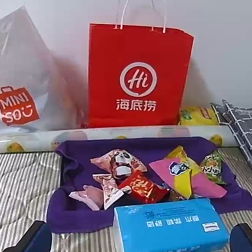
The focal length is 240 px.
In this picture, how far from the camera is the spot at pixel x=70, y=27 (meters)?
0.574
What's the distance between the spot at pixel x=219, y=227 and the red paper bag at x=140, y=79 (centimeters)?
36.3
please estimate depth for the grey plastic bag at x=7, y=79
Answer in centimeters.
44.1
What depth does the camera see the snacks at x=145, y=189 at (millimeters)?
381
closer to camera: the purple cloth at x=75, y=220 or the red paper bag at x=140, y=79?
purple cloth
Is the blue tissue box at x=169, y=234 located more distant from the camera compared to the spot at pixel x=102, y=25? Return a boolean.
false
